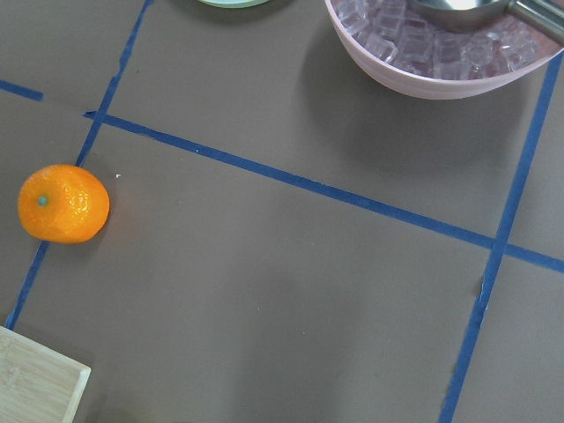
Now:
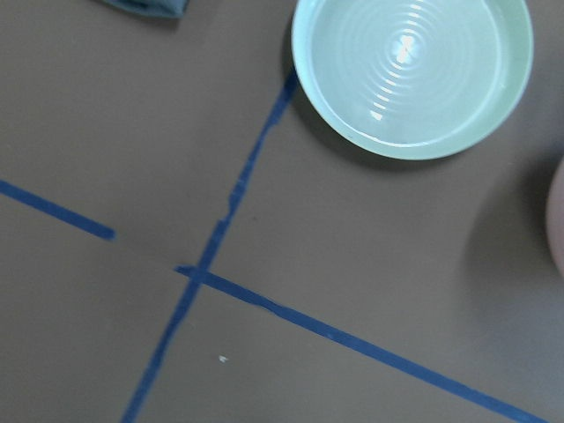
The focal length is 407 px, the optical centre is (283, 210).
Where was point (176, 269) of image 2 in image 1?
[84, 114]
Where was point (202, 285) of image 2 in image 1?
[102, 124]
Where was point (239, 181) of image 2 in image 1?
[126, 47]
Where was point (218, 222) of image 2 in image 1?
[113, 78]
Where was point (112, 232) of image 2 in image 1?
[41, 95]
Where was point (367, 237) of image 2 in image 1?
[222, 73]
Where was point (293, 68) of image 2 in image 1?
out of view
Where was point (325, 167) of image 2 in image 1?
[188, 28]
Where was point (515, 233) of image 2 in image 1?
[341, 53]
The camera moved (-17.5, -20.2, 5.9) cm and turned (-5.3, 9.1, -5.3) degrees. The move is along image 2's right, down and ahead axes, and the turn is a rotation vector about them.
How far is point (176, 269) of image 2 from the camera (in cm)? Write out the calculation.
Same point in image 1: (84, 114)
Lens distortion: small
Corrected for the turn = (84, 114) rotated by (5.3, -9.1, 5.3) degrees = (2, 38)
Shift in y = 38 − 269 = -231 px
Pixels from centre = 38 − 210 = -172 px
Depth = (focal length × move down − pixels from centre × move ahead) / shift = (407 × (-20.2) − (-172) × 5.9) / (-231) = (-8221.4 − (-1014.8)) / (-231) = -7206.6 / (-231) = 31.2 cm
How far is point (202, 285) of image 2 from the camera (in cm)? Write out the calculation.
Same point in image 1: (102, 124)
Lens distortion: small
Corrected for the turn = (102, 124) rotated by (5.3, -9.1, 5.3) degrees = (23, 52)
Shift in y = 52 − 285 = -233 px
Pixels from centre = 52 − 210 = -158 px
Depth = (focal length × move down − pixels from centre × move ahead) / shift = (407 × (-20.2) − (-158) × 5.9) / (-233) = (-8221.4 − (-932.2)) / (-233) = -7289.2 / (-233) = 31.3 cm
